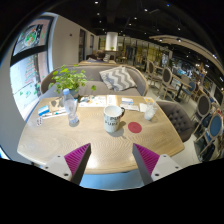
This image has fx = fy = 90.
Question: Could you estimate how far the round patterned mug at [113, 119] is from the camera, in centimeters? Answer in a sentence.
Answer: In this image, the depth of the round patterned mug at [113, 119] is roughly 40.5 centimeters.

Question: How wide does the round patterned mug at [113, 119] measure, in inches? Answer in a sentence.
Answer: In reality, the round patterned mug at [113, 119] is 3.0 inches wide.

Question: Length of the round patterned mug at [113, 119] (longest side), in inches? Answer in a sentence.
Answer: Taking its longest dimension, the round patterned mug at [113, 119] measures about 5.3 inches.

